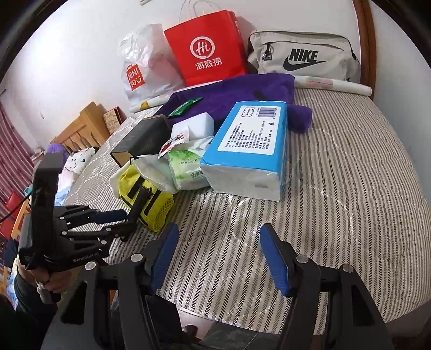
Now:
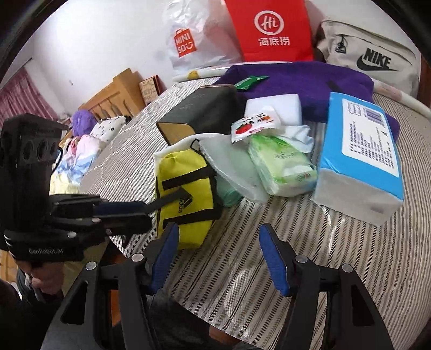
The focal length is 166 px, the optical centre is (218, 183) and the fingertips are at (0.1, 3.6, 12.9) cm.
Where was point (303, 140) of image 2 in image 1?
[205, 148]
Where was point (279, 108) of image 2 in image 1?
[193, 126]
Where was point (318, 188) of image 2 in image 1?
[208, 179]
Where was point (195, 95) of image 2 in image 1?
[137, 128]
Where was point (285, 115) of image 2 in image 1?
[196, 131]
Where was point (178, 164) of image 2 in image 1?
[129, 179]
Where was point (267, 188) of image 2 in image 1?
[176, 185]
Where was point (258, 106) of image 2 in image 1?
[179, 128]
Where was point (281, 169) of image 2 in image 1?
[184, 171]
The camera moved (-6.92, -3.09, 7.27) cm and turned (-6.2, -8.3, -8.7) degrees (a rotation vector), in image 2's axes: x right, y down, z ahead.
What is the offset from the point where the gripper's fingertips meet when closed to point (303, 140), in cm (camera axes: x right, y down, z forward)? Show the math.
In image 1: (205, 148)
Lens distortion: too large to triangulate
Depth ≈ 16.4 cm
Right of the camera ≈ 9.5 cm
Down from the camera ≈ -4.8 cm
Offset = (right, down, depth) - fingertips = (9.5, -4.8, 16.4) - (0.1, 3.6, 12.9) = (9.4, -8.4, 3.5) cm
Would closing now pinch that exact spot? no
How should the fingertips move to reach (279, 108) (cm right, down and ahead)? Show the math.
In image 1: (193, 126)
Lens distortion: too large to triangulate
Depth ≈ 19.2 cm
Right of the camera ≈ 8.0 cm
Down from the camera ≈ -9.9 cm
Offset = (right, down, depth) - fingertips = (8.0, -9.9, 19.2) - (0.1, 3.6, 12.9) = (7.9, -13.5, 6.3) cm
Would closing now pinch that exact spot? no
